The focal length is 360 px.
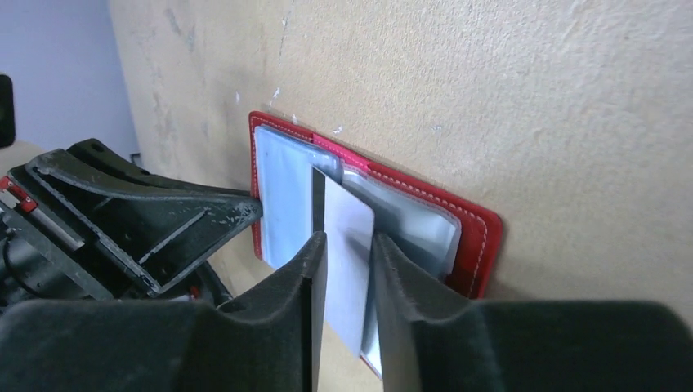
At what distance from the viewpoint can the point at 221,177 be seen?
0.994ft

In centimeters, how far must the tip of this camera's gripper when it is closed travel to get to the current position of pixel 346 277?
2.5

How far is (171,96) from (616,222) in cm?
38.3

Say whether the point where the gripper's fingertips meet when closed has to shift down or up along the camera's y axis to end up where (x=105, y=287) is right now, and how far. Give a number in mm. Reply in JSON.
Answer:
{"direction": "down", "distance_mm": 34}

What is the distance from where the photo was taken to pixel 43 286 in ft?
0.683

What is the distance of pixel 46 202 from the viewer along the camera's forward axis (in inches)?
7.37

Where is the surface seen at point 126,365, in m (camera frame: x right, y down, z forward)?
(-0.020, 0.014, 0.030)

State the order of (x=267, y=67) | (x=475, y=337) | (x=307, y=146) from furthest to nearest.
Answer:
1. (x=267, y=67)
2. (x=307, y=146)
3. (x=475, y=337)

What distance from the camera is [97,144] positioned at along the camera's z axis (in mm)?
230

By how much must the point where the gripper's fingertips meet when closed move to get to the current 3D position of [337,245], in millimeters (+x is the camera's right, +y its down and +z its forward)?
(-6, 5, 17)

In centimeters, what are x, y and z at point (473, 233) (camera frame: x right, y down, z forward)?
(4.0, 1.1, 11.8)

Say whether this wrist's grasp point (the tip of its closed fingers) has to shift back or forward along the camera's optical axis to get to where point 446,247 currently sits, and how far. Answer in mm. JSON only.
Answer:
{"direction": "back", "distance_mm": 25}

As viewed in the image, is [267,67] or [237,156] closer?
[267,67]

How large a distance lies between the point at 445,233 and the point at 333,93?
0.079 meters

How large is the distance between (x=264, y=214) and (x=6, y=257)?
0.490 ft

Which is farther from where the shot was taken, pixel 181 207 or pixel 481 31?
pixel 181 207

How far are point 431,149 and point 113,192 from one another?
0.580 ft

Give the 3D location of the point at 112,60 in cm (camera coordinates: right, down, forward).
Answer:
(-37.7, -22.1, 54.9)

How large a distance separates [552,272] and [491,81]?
0.190ft

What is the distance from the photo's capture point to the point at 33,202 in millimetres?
185

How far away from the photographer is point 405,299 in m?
0.077

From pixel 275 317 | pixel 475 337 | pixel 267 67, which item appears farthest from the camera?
pixel 267 67

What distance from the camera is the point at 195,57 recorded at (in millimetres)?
275

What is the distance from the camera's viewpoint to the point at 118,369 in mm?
30

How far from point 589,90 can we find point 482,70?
2.9 cm

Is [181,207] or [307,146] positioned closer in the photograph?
[307,146]

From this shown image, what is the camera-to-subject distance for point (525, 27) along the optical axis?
9.0 cm
